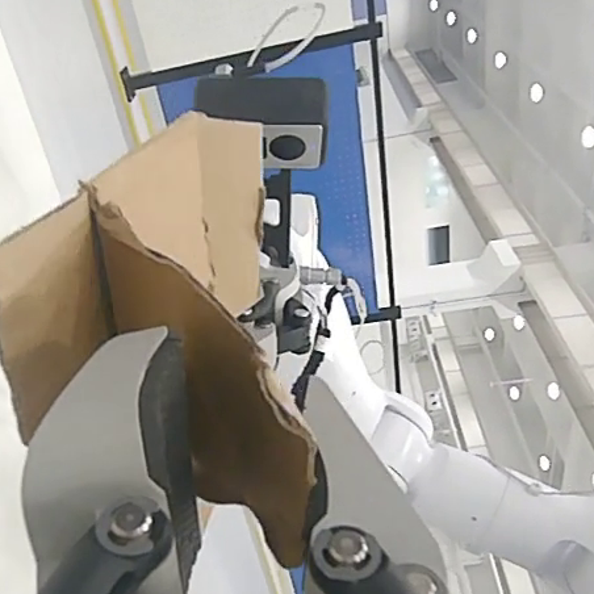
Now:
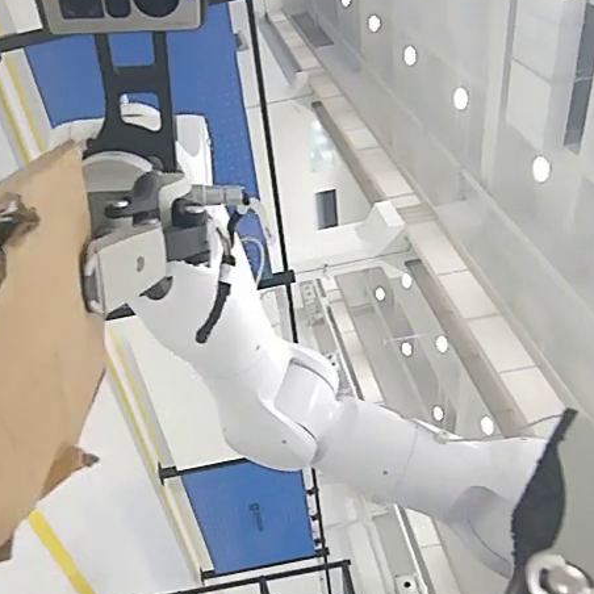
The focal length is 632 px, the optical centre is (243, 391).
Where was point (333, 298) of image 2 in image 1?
[439, 336]
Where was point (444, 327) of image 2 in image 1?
[558, 374]
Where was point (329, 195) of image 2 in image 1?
[442, 231]
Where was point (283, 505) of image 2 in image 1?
hidden
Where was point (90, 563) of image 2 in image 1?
hidden
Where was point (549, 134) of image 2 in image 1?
out of view
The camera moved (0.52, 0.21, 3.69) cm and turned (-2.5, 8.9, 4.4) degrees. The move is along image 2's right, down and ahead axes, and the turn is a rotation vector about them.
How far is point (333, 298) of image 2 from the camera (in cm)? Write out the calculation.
Same point in image 1: (439, 336)
Lens distortion: small
With the camera's turn undone = (439, 336) rotated by (2.5, -8.9, -4.4) degrees = (331, 300)
Shift in x = 331 - 333 = -2 px, too small to triangulate
Estimated depth ≈ 676.0 cm
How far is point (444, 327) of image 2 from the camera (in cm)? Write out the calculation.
Same point in image 1: (558, 374)
Lens distortion: small
With the camera's turn undone = (558, 374) rotated by (2.5, -8.9, -4.4) degrees = (441, 329)
Shift in x = 441 - 444 = -3 px, too small to triangulate
Estimated depth ≈ 641.2 cm
